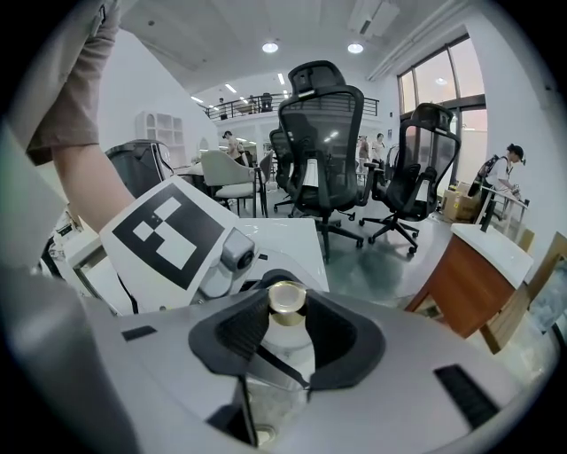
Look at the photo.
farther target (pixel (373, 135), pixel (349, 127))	Pixel (373, 135).
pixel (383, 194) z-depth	97.6 centimetres.
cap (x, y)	(286, 298)
